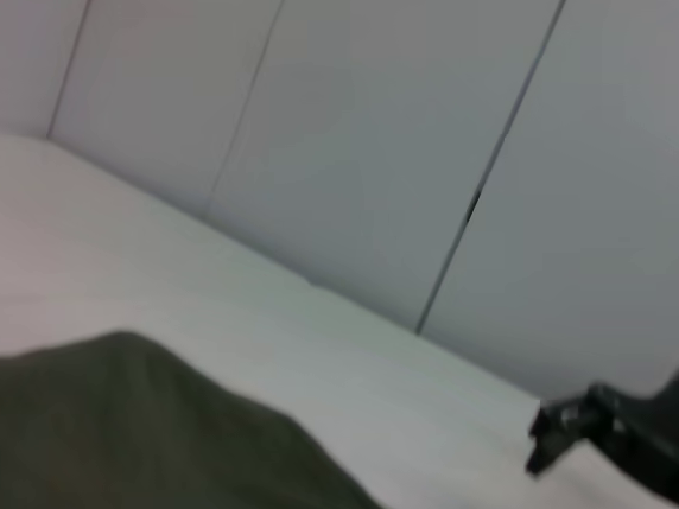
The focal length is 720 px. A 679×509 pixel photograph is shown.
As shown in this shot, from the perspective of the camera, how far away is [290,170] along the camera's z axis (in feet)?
3.37

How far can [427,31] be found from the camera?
0.94 m

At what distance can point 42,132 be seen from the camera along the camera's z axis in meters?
1.19

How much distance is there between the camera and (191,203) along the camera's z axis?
3.609ft

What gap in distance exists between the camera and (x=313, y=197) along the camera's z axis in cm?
101.0

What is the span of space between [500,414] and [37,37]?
34.27 inches

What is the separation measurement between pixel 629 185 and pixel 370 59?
0.37 meters

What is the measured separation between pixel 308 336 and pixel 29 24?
69.2 cm

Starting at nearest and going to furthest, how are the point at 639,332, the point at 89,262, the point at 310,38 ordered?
1. the point at 89,262
2. the point at 639,332
3. the point at 310,38

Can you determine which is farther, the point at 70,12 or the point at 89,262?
the point at 70,12

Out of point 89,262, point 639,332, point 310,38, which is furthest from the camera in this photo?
point 310,38

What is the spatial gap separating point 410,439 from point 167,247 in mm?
417

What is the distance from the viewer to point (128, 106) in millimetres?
1134

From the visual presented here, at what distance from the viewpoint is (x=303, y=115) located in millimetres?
1016

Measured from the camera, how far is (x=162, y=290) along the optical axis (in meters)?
0.70

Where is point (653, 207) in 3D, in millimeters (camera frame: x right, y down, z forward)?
(356, -54, 828)

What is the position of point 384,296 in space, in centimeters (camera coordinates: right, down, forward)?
(6.0, 5.6, 96.6)

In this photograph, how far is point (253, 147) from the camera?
3.448ft

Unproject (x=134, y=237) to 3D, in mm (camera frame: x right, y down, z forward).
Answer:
(-238, -19, 846)

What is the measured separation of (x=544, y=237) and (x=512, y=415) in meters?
0.24

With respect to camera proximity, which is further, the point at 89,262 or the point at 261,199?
the point at 261,199

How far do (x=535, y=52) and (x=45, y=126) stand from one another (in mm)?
775

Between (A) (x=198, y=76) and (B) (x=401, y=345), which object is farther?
(A) (x=198, y=76)
